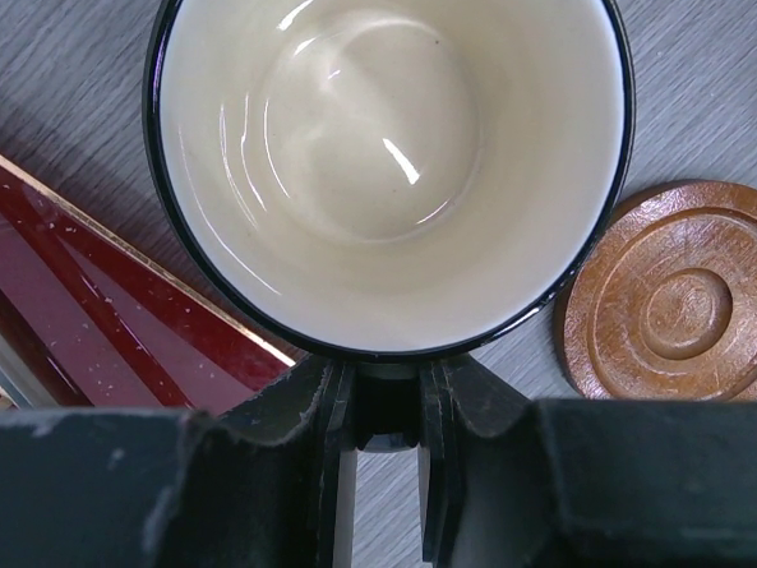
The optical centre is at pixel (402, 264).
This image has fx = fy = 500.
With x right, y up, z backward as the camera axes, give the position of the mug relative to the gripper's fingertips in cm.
(0.1, 5.0, 2.3)
